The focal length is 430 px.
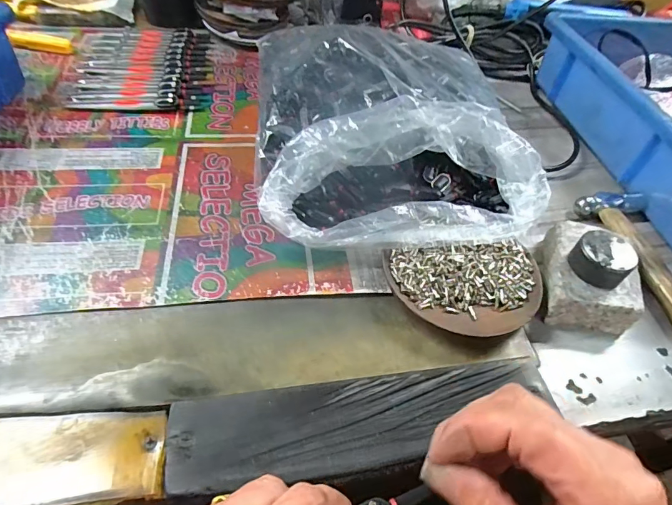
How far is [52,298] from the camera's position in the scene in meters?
0.285

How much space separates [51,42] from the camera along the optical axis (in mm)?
485

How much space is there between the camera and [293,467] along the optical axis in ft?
0.739

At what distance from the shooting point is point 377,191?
0.372 metres

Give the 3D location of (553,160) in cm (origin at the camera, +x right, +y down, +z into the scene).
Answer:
(22.5, -9.5, 44.1)

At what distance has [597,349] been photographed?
1.005 ft

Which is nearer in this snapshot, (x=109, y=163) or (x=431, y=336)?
(x=431, y=336)

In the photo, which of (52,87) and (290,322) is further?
(52,87)

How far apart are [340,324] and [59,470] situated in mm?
174

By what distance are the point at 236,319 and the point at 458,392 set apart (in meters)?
0.150

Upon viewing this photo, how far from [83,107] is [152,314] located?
10.36 inches

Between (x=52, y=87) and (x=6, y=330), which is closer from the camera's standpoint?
(x=6, y=330)

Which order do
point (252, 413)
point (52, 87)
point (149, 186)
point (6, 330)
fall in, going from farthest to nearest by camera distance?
1. point (52, 87)
2. point (149, 186)
3. point (6, 330)
4. point (252, 413)

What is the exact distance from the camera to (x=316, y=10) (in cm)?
58.3

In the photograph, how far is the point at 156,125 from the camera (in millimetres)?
416

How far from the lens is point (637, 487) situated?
14.5 centimetres

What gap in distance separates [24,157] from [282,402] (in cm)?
31.8

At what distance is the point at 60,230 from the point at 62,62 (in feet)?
0.874

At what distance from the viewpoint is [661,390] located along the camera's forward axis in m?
0.285

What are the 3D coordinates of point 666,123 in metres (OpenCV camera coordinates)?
(0.272, -0.106, 0.351)

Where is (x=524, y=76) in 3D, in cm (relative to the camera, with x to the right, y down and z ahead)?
(24.0, -22.3, 54.1)

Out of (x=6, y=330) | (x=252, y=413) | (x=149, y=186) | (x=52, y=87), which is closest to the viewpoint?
(x=252, y=413)

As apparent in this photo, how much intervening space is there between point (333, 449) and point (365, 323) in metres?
0.088
